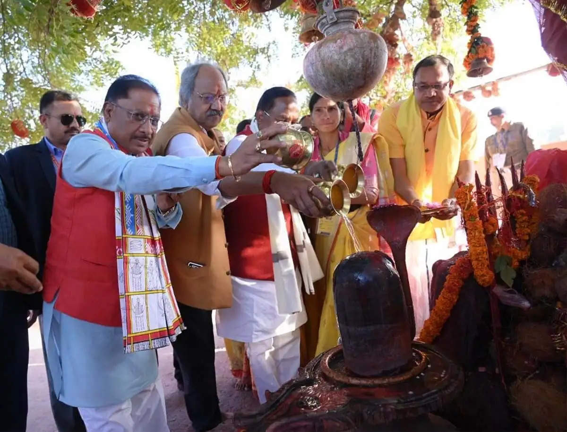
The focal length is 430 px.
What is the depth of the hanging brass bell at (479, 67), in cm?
497.7
